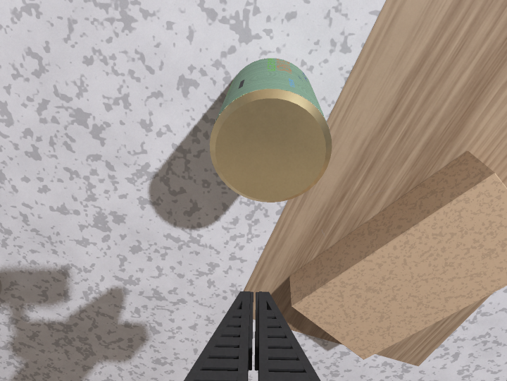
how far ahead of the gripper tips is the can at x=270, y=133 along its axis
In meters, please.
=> Approx. 0.095 m
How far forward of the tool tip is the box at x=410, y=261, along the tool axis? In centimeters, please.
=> Approx. 15.1 cm
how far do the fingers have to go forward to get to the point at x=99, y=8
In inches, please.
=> Approx. 8.3 in
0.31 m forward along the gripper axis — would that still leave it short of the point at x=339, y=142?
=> No
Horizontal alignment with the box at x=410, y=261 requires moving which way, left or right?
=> Right
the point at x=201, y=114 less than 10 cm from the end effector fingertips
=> No
